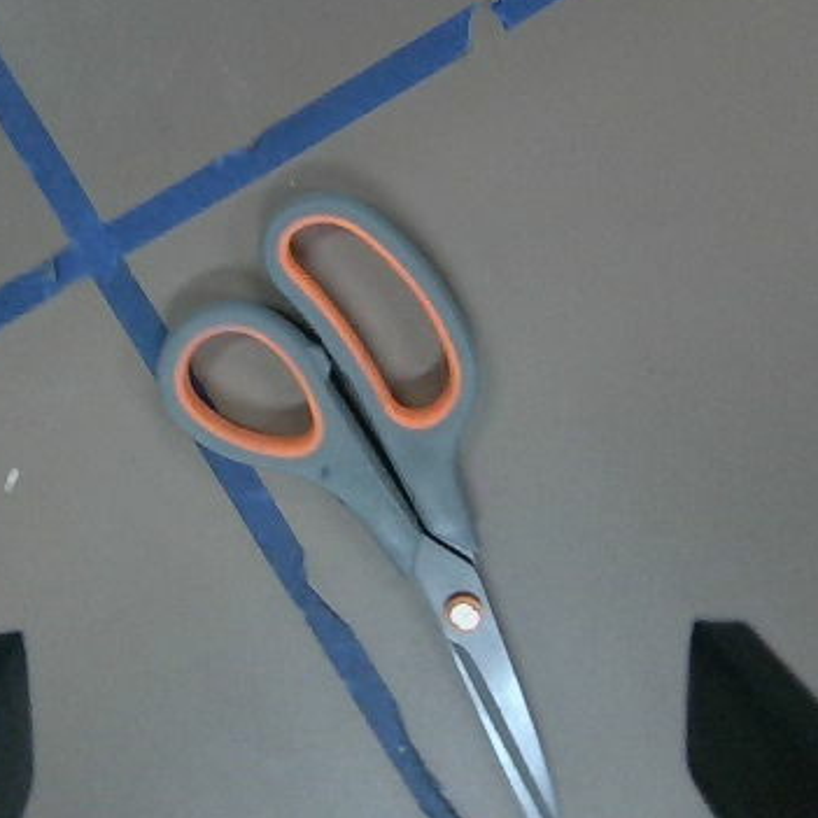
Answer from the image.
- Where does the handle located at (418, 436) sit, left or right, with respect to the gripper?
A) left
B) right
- B) right
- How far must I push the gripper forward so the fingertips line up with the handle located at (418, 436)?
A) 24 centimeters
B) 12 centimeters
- B) 12 centimeters
